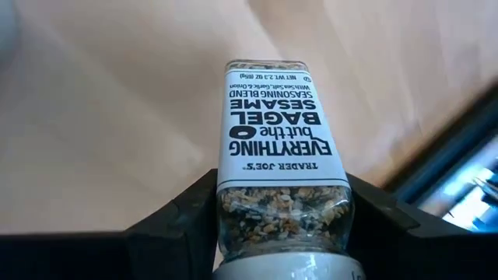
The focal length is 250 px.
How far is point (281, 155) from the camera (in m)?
0.082
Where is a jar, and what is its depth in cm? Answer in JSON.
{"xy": [285, 207], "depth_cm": 7.1}
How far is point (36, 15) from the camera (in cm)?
12.8
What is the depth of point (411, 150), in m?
0.315
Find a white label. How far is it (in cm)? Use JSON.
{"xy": [277, 151], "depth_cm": 8.3}
